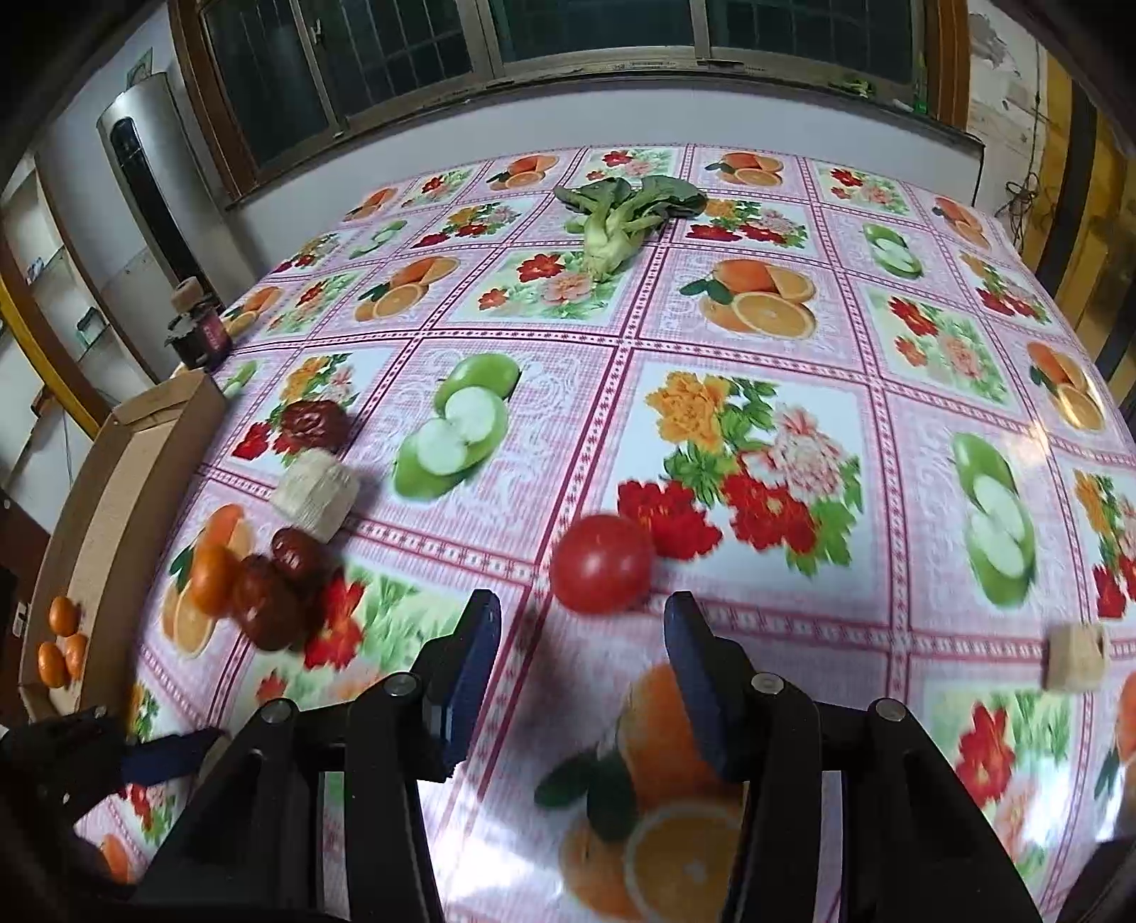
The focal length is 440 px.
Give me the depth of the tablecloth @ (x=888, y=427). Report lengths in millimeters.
The camera is 156 mm from the tablecloth @ (x=888, y=427).
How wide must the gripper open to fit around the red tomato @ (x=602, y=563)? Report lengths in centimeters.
Maybe 3 cm.
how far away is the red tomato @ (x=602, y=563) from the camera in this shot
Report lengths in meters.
Depth: 0.12 m.
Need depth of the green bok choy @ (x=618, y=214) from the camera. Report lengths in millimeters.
It's 251 mm away.
